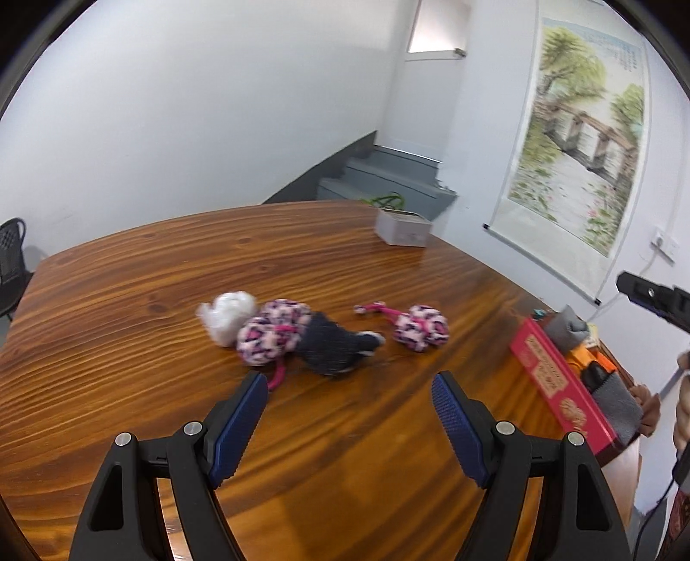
**Question:** If the arm picks up the dark blue sock at 334,348 and sets it down on the white plastic wad, is its sideways motion in the image leftward?
**Answer:** yes

**Question:** If the photo were rotated 90 degrees clockwise, would the white plastic wad appear below or above the dark blue sock at 334,348?
**Answer:** above

